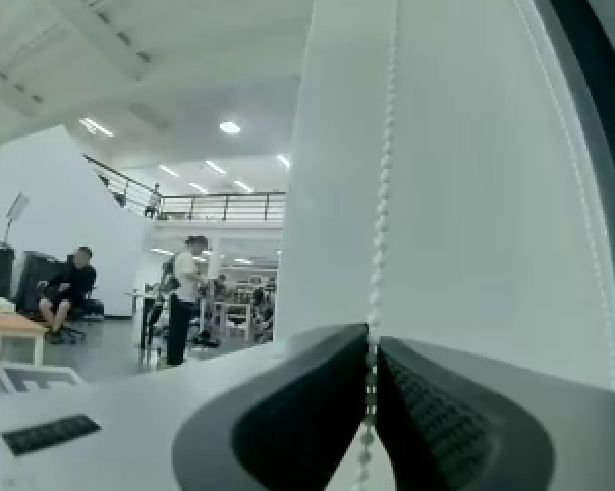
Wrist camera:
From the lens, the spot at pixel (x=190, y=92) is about 6.6 ft away.
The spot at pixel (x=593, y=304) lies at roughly 0.5 ft from the camera.
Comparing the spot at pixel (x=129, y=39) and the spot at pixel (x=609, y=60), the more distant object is the spot at pixel (x=129, y=39).
